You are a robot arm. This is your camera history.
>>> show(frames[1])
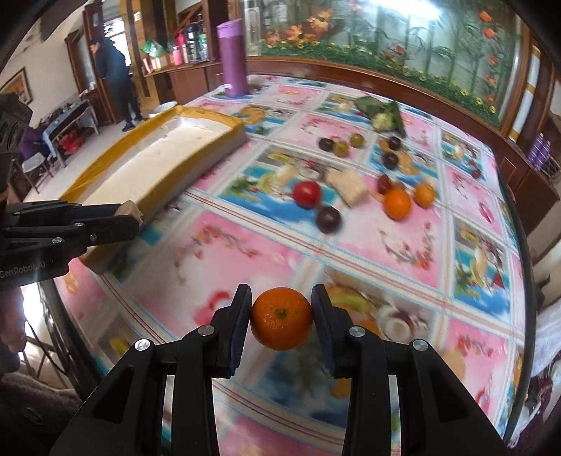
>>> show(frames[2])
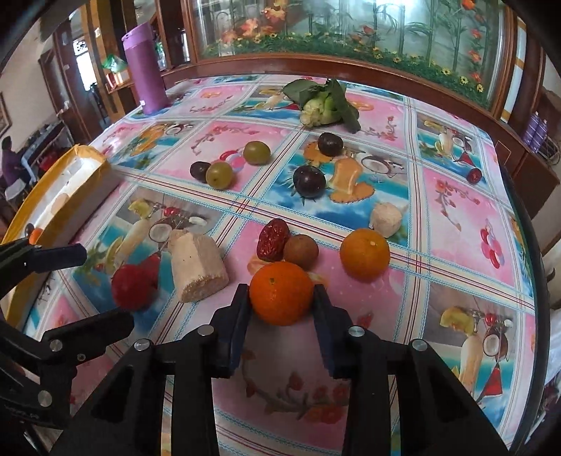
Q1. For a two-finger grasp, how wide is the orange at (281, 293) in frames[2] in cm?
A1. 3.3cm

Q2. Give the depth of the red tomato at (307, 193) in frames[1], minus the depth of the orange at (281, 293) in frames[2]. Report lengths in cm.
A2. 11.6cm

